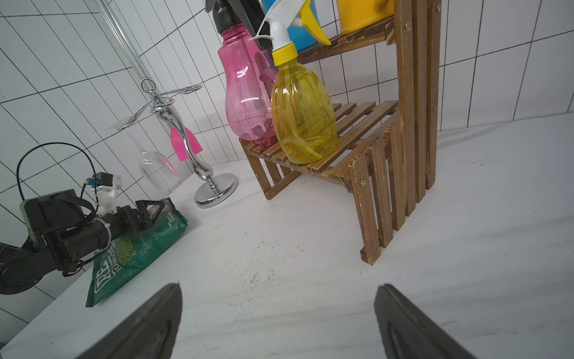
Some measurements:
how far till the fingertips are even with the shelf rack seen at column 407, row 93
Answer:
203 mm
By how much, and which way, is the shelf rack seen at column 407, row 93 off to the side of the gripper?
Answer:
Right 156 mm
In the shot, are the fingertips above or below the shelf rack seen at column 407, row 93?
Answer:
Below
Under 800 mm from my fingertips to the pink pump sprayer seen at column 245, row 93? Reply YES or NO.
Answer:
YES
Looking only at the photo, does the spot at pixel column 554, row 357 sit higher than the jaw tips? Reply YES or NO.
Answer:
NO
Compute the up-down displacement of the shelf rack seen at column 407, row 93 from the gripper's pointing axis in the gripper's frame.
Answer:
Up 67 mm
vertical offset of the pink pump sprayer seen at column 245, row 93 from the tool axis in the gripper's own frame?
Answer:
Up 57 mm
